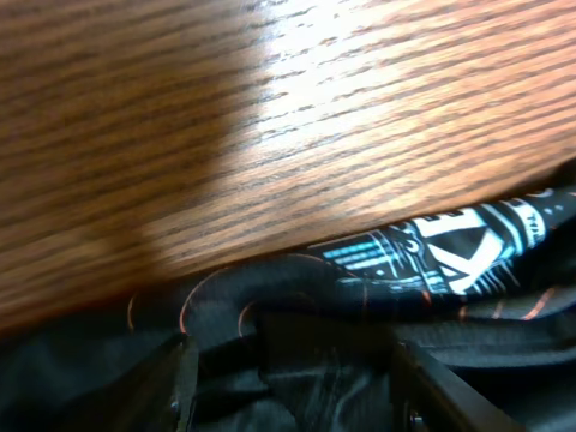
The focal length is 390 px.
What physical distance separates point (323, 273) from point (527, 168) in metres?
0.070

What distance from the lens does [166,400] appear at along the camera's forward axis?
76 mm

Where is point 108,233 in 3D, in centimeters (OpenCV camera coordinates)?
(-4.5, 0.4, 9.8)

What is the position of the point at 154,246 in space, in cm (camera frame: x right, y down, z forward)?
(-3.5, 0.8, 10.2)

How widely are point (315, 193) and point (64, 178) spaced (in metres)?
0.061

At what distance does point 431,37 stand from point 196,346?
0.098 m

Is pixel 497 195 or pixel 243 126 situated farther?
pixel 497 195

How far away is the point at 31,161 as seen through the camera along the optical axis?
0.089m

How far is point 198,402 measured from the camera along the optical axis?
0.107m

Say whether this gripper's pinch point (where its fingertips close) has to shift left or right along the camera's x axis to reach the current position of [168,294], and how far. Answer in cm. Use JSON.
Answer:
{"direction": "left", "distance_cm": 3.2}

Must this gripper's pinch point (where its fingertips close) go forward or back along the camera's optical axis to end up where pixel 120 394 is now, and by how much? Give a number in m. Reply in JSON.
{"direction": "back", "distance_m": 0.031}

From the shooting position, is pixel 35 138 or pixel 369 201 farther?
pixel 369 201

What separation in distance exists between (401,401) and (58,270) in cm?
8.9

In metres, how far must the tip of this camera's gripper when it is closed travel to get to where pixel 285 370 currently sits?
0.006

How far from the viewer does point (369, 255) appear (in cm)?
10.3

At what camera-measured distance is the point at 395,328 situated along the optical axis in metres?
0.102

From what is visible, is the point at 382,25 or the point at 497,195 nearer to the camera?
the point at 382,25

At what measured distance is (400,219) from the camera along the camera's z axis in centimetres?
11.2

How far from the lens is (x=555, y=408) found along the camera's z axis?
102 mm

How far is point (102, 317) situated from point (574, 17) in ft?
0.481

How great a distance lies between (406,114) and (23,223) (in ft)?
0.324

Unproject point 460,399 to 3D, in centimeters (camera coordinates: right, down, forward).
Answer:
(2.8, 3.0, 6.3)

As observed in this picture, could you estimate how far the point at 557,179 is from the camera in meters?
0.118

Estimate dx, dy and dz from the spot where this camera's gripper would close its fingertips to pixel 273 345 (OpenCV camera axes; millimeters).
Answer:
(-5, -1, 5)

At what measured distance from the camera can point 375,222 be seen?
11.1 centimetres
